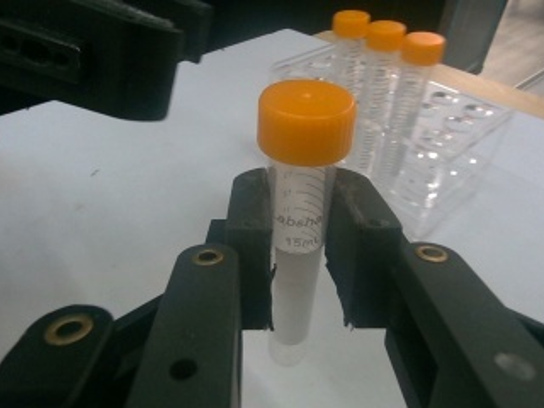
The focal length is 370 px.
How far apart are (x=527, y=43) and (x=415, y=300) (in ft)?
10.025

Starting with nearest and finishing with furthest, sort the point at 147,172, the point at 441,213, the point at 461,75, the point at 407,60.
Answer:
the point at 407,60, the point at 441,213, the point at 147,172, the point at 461,75

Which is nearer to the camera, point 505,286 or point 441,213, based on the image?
point 505,286

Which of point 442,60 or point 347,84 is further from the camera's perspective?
point 442,60

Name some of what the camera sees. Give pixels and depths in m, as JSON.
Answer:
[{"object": "orange screw cap", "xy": [306, 124], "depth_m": 0.065}]

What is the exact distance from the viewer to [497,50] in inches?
90.39

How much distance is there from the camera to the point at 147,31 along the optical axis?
0.275ft

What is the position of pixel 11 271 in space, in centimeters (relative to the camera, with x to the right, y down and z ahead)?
(-16.5, 4.3, 23.2)

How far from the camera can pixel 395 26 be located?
0.205m

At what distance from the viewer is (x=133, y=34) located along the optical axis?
3.26 inches

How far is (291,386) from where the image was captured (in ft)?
0.596

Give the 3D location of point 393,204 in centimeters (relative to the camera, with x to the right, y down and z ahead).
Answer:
(8.5, 0.1, 25.7)

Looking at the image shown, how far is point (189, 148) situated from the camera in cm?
33.1

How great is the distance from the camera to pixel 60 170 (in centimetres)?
30.7

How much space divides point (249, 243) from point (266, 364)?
136 millimetres

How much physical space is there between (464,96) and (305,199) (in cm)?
22.6

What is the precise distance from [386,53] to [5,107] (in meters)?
0.440

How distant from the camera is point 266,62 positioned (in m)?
0.473
